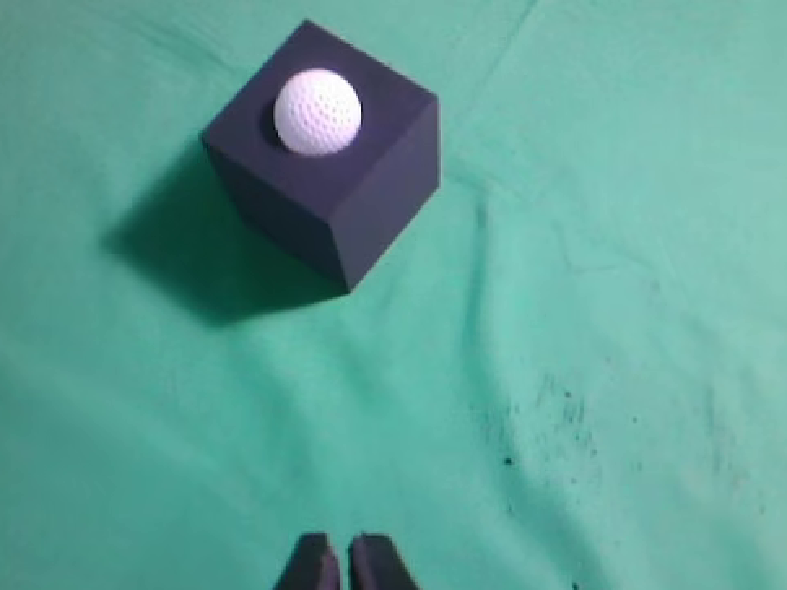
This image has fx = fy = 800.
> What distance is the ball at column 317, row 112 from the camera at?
35.6 centimeters
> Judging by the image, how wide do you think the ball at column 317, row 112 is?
4.0 centimeters
